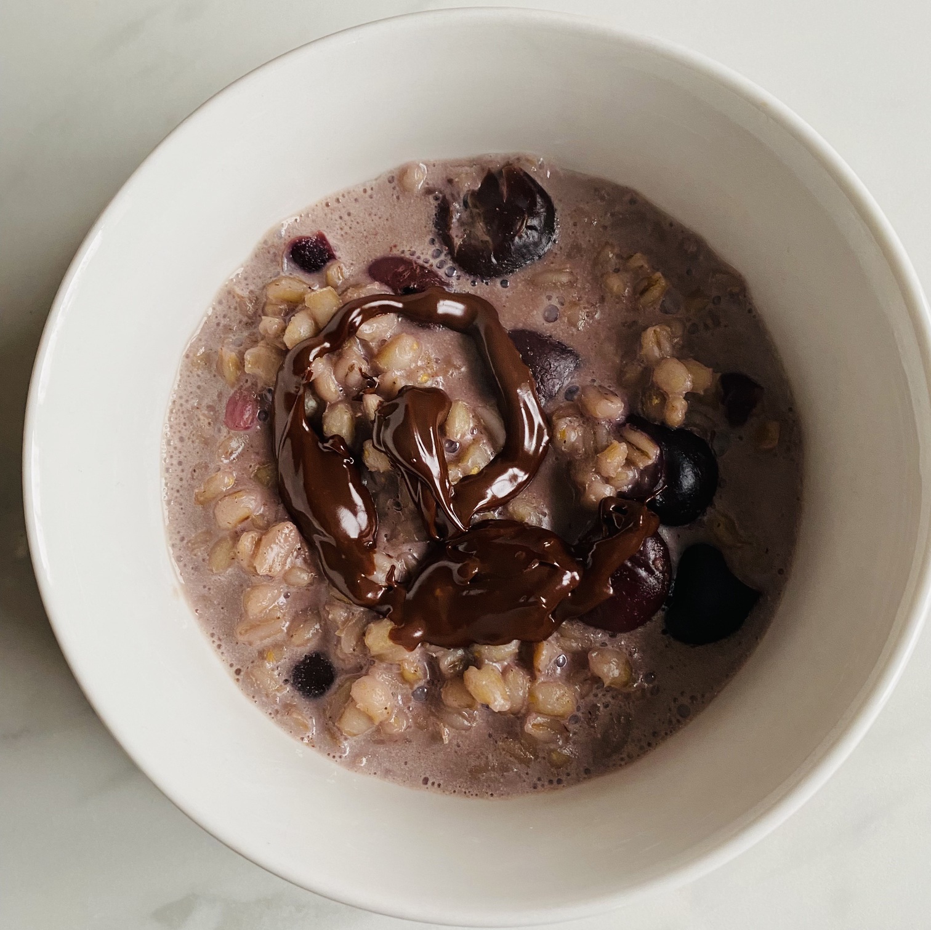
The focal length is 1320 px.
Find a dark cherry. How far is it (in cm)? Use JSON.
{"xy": [498, 223], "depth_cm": 24.0}
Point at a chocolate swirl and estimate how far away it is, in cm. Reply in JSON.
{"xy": [468, 556], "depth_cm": 22.7}
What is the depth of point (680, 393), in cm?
23.2
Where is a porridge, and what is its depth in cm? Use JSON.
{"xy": [480, 477], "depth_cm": 23.0}
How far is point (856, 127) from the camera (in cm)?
25.7
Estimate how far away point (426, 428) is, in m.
0.225
